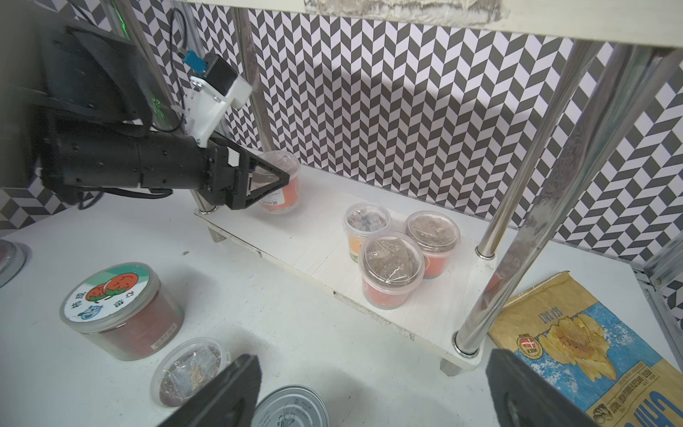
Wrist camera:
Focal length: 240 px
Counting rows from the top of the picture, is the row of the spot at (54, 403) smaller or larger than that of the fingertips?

Larger.

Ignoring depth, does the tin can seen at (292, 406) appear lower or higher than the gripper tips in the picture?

Lower.

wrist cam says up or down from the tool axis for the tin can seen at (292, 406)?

Down.

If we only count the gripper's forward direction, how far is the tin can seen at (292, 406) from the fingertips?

Around 2.3 inches.

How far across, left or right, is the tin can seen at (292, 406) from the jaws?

Left by 2.4 inches.

